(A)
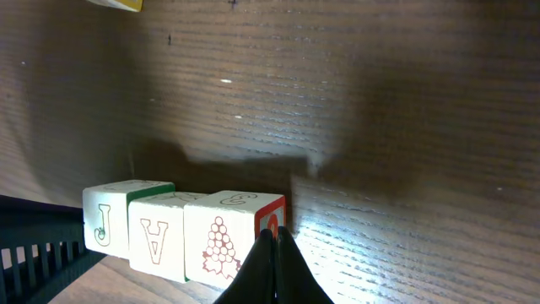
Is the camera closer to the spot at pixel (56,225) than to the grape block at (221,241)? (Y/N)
N
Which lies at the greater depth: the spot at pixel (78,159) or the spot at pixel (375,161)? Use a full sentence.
Of the spot at pixel (78,159) and the spot at pixel (375,161), the one farther from the camera is the spot at pixel (78,159).
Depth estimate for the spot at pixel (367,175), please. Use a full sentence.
The spot at pixel (367,175) lies at roughly 11.2 centimetres from the camera.
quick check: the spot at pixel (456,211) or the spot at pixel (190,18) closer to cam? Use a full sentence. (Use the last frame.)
For the spot at pixel (456,211) versus the spot at pixel (190,18), closer to the camera is the spot at pixel (456,211).
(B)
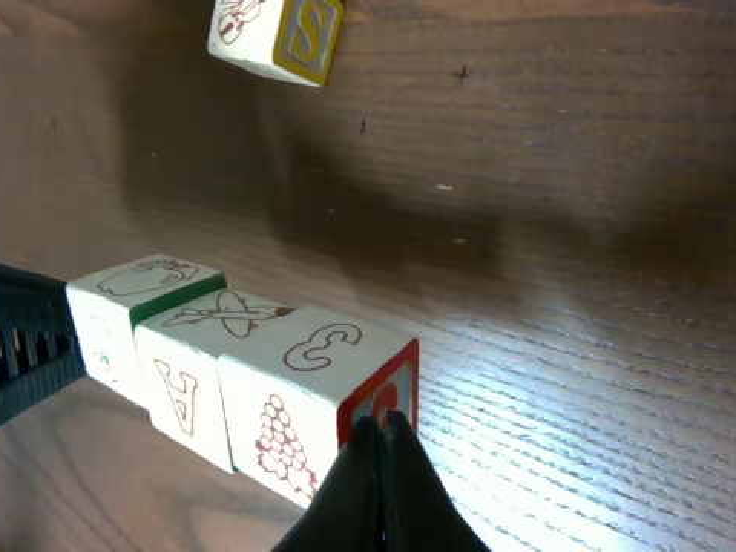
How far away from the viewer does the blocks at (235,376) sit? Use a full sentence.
From the viewpoint of this photo, the blocks at (235,376) are 9.7 centimetres away.
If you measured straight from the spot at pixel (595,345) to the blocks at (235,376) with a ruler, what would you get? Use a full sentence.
The direct distance between the spot at pixel (595,345) and the blocks at (235,376) works out to 9.8 centimetres.
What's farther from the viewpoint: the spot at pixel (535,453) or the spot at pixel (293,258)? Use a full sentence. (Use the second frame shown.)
Comparing the spot at pixel (535,453) with the spot at pixel (293,258), the object at greater depth is the spot at pixel (293,258).
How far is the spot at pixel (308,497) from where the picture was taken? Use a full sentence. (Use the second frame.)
The depth at the spot at pixel (308,497) is 9.5 centimetres.
